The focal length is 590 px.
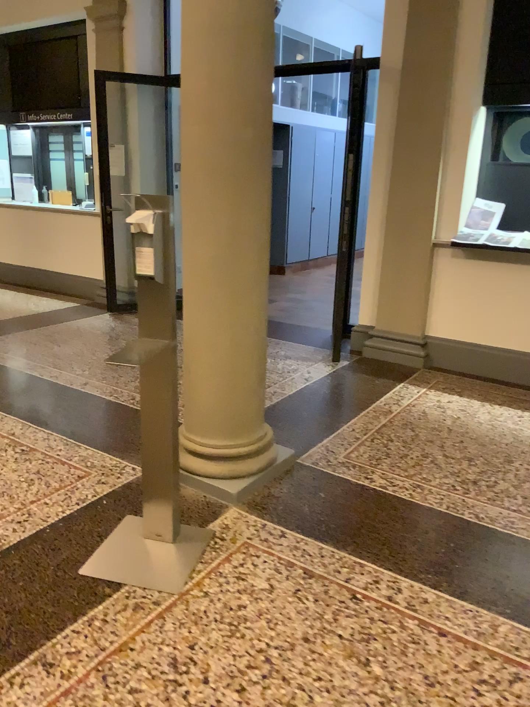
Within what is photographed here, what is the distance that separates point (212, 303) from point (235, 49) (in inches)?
39.8

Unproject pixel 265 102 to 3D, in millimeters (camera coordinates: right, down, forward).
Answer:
(4, -964, 2338)

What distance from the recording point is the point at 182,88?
2.36 m

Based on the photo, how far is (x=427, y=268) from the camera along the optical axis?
4.55 m

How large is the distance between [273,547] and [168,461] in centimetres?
54

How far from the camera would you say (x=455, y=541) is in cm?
241

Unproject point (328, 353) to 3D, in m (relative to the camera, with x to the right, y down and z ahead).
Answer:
(0.52, 0.06, 4.77)

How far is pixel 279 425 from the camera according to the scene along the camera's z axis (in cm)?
348

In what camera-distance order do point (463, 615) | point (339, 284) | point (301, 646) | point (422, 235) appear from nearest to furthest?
point (301, 646) → point (463, 615) → point (422, 235) → point (339, 284)

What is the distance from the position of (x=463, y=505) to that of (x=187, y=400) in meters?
1.34

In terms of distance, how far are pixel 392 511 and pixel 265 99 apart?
182 cm

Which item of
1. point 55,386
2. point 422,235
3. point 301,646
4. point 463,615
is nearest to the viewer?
point 301,646

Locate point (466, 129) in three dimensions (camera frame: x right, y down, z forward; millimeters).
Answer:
(1443, -1537, 4203)

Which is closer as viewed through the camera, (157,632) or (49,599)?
(157,632)

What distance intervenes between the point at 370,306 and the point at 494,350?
1.01 metres

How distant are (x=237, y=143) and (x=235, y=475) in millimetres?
1455

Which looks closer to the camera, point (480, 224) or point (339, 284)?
point (480, 224)

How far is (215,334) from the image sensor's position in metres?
2.61

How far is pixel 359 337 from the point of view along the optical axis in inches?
194

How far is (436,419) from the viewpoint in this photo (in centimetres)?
362

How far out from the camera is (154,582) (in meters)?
2.12

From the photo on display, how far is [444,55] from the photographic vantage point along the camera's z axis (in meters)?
4.17

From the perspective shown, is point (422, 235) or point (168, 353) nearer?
point (168, 353)
